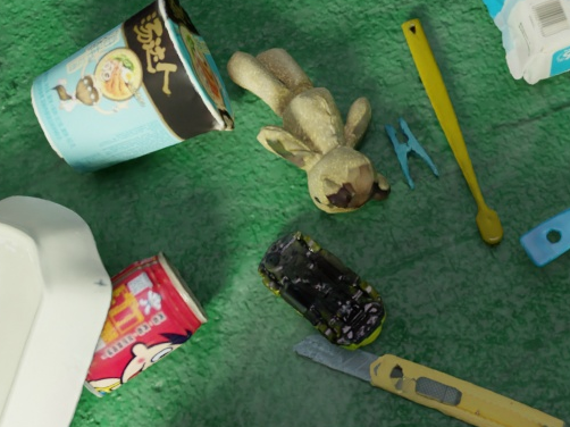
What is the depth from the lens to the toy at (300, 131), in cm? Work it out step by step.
Edge pixels: (279, 48), (350, 212)
Actual span across the line of sight ~ 13.1 cm
Span in pixels = sqrt((350 - 279)**2 + (212 - 48)**2) = 179 px
Focal length ~ 1040 px
Distance = focal length * actual span / span in pixels = 1040 * 13.1 / 179 = 76.1 cm
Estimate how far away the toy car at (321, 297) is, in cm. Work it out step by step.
Edge pixels: (271, 245), (376, 338)
Actual span across the line of sight ~ 10.0 cm
Span in pixels = sqrt((376 - 271)**2 + (338 - 245)**2) = 140 px
Distance = focal length * actual span / span in pixels = 1040 * 10.0 / 140 = 74.3 cm
